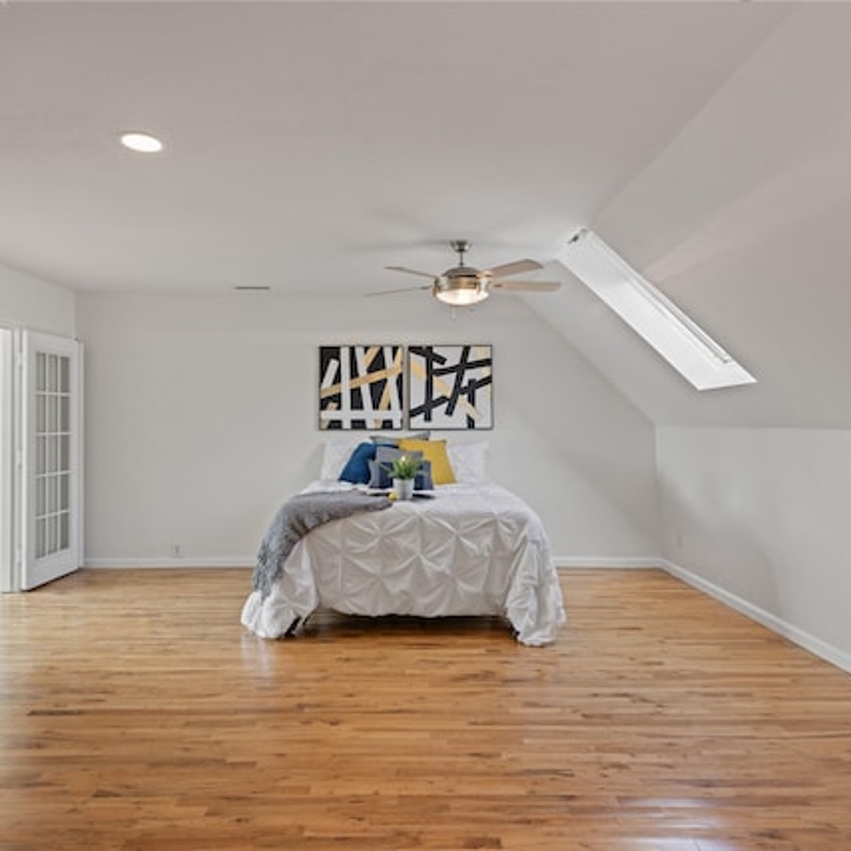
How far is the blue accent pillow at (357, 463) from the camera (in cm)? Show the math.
Edges: (365, 441), (355, 485)
Physical span ~ 33.5 cm
Apparent span = sqrt((365 - 355)**2 + (485 - 441)**2) = 45 px
Focal length ~ 680 px
Distance from the camera = focal length * physical span / apparent span = 680 * 33.5 / 45 = 506.2 cm
